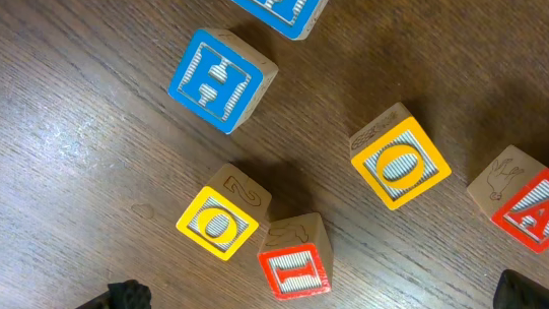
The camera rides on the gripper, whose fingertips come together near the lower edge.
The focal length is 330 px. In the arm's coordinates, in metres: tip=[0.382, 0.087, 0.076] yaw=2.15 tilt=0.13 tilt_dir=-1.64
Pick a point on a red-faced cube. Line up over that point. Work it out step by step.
Red-faced cube: at (296, 255)
Spot straight below the gripper: (327, 186)
Offset right in the picture: about -0.012 m
Offset up in the picture: about -0.024 m
Picture right, in the arm's axes = (cos(yaw), sin(yaw)) = (cos(2.15), sin(2.15)) = (-0.547, 0.837)
Picture up, in the arm's axes = (-sin(yaw), cos(yaw)) = (-0.837, -0.547)
Move = offset right * picture right + offset up * picture up = -0.012 * (-0.547, 0.837) + (-0.024) * (-0.837, -0.547) = (0.027, 0.003) m
Goal = tip + move = (0.382, 0.087) + (0.027, 0.003) = (0.409, 0.090) m
Length of the move = sqrt(0.027^2 + 0.003^2) = 0.027 m
Lined up before the move (within 0.02 m)? 0.027 >= 0.02, so no
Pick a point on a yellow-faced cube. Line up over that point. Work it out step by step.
Yellow-faced cube: at (398, 161)
Spot straight below the gripper: (327, 186)
Offset right in the picture: about 0.029 m
Offset up in the picture: about 0.025 m
Picture right, in the arm's axes = (cos(yaw), sin(yaw)) = (cos(2.15), sin(2.15)) = (-0.547, 0.837)
Picture up, in the arm's axes = (-sin(yaw), cos(yaw)) = (-0.837, -0.547)
Move = offset right * picture right + offset up * picture up = 0.029 * (-0.547, 0.837) + 0.025 * (-0.837, -0.547) = (-0.037, 0.011) m
Goal = tip + move = (0.382, 0.087) + (-0.037, 0.011) = (0.345, 0.098) m
Length of the move = sqrt((-0.037)^2 + 0.011^2) = 0.039 m
Lined up before the move (within 0.02 m)? 0.039 >= 0.02, so no
